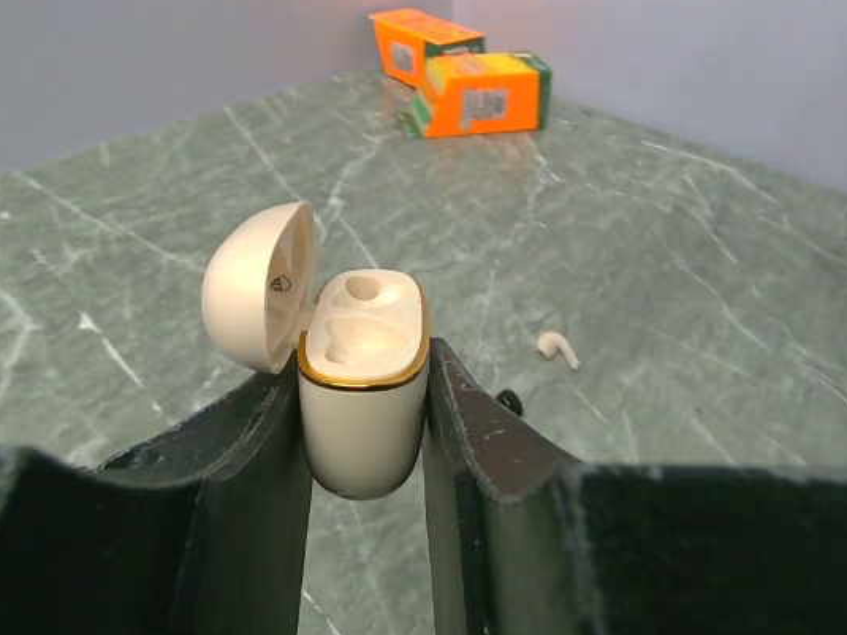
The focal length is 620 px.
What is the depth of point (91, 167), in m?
0.623
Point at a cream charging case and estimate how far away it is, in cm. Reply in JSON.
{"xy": [360, 339], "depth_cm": 11.3}
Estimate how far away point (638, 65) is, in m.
0.730
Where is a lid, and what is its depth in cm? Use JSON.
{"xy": [262, 273], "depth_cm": 9.7}
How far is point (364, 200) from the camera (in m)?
0.571
